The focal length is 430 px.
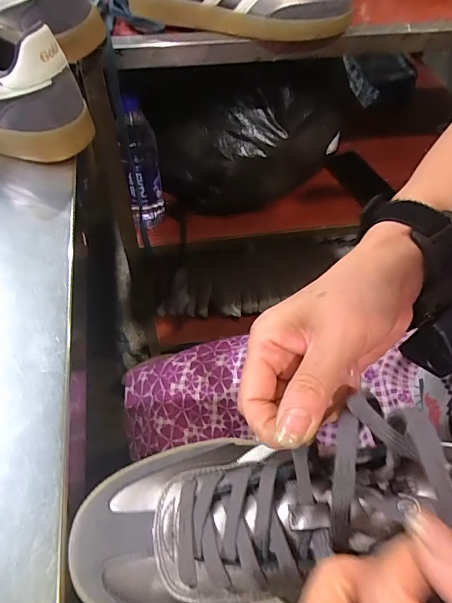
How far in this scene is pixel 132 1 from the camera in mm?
515

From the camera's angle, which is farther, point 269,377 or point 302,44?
point 302,44

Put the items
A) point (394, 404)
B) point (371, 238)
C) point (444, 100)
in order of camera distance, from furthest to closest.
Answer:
point (444, 100) → point (394, 404) → point (371, 238)

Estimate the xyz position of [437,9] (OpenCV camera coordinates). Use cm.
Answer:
(29.8, -41.3, 60.4)

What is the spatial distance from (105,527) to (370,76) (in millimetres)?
1026

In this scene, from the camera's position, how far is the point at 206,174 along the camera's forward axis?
0.716 meters

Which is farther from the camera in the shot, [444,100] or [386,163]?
[444,100]

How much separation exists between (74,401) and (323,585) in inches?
13.83

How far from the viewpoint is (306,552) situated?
193 mm

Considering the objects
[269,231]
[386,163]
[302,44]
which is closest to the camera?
[302,44]

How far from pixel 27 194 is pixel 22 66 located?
0.142 meters

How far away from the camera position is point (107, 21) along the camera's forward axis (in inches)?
20.52

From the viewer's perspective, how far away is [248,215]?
802mm

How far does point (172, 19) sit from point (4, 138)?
10.40 inches

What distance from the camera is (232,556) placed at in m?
0.200

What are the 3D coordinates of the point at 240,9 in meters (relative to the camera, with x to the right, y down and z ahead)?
(0.016, -0.322, 0.473)

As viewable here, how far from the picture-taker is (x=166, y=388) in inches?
17.68

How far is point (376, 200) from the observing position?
0.256 meters

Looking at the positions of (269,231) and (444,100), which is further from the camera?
(444,100)

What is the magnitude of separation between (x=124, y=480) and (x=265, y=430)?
9.1 cm

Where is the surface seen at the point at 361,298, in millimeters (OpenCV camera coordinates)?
(66, -1, 207)

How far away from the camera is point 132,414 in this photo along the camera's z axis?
0.478 metres

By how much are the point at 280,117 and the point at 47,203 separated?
15.65 inches
